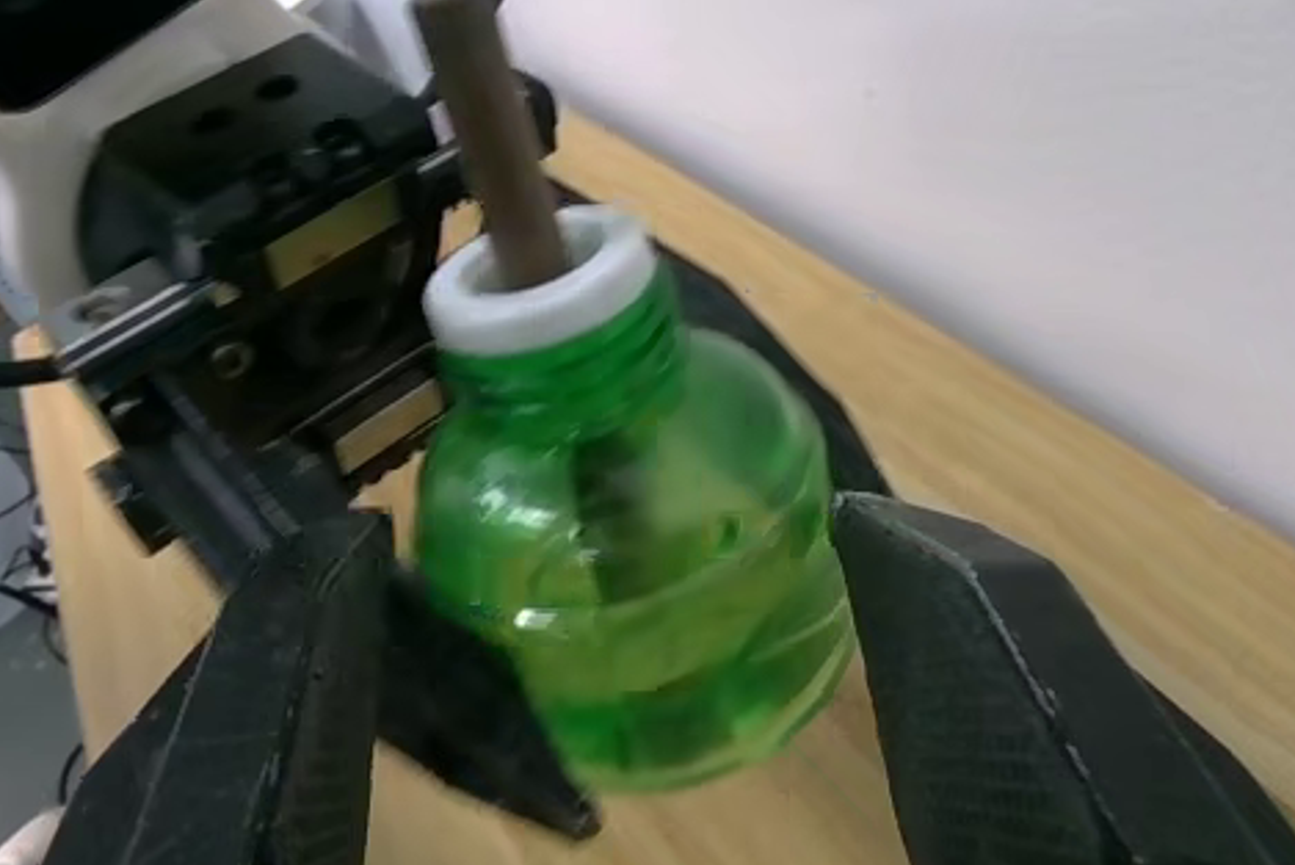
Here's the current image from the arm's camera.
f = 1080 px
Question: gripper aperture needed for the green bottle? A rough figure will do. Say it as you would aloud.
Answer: four centimetres

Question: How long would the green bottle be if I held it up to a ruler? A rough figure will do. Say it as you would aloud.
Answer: six centimetres

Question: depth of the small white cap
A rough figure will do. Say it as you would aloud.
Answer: ten centimetres

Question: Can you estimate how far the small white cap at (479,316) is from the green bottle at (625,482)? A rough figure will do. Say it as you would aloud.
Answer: two centimetres

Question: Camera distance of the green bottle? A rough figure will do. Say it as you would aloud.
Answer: ten centimetres

